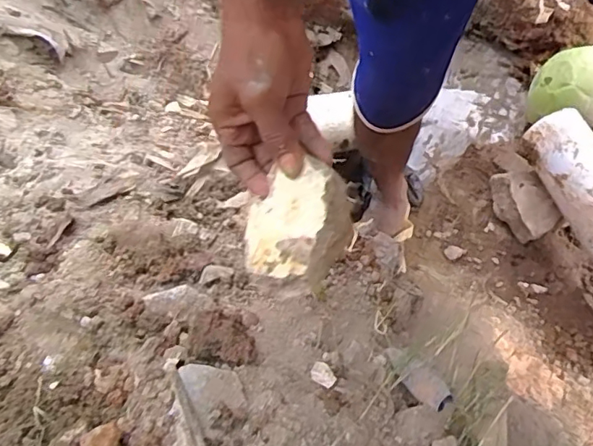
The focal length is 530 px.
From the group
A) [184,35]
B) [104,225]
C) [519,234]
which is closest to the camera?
[104,225]

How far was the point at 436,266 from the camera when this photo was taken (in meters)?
1.06

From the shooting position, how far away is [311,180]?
0.40 m

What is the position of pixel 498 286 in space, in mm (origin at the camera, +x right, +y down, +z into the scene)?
(391, 122, 1029)

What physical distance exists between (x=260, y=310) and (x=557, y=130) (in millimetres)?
694

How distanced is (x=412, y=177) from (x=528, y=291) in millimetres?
335

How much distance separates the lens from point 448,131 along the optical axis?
1.21 meters

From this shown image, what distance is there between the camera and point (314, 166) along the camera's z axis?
40.1 cm

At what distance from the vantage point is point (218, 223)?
25.88 inches

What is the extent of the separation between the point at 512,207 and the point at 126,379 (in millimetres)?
840

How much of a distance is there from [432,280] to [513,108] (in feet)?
1.57

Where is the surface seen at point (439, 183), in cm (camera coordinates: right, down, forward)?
(31.1, -8.6, 115.9)

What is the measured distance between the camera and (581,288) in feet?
3.31

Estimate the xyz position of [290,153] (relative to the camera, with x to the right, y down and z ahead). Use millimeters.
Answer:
(-5, -52, 399)

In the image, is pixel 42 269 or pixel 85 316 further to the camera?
pixel 42 269

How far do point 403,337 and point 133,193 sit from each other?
14.22 inches

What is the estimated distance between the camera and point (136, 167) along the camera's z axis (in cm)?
68.9

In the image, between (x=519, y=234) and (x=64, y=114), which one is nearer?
(x=64, y=114)

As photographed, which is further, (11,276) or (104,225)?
(104,225)

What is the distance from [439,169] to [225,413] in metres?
0.89

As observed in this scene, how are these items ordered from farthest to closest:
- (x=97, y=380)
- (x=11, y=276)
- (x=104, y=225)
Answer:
(x=104, y=225) → (x=11, y=276) → (x=97, y=380)

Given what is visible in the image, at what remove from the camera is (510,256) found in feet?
3.49

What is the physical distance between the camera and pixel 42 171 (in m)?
0.60
